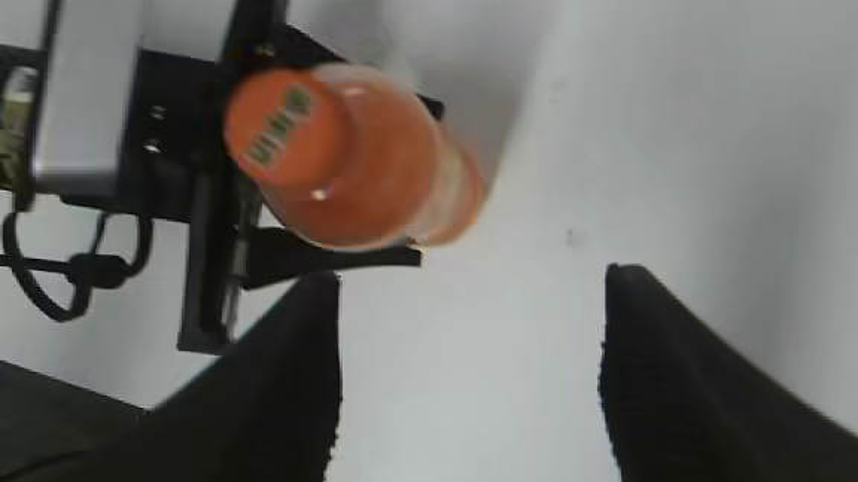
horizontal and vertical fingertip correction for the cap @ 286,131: 1.8 in left, then 0.3 in up.
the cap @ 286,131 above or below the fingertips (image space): Above.
